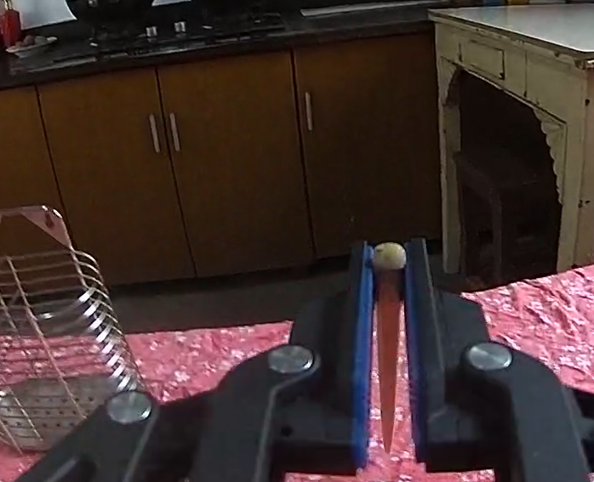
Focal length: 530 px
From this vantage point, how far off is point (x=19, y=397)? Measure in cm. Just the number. 37.8
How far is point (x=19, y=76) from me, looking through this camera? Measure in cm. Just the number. 126.6
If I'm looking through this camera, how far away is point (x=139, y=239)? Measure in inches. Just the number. 59.7
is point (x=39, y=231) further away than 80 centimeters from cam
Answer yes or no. yes
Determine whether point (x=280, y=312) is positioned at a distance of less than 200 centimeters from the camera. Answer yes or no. yes
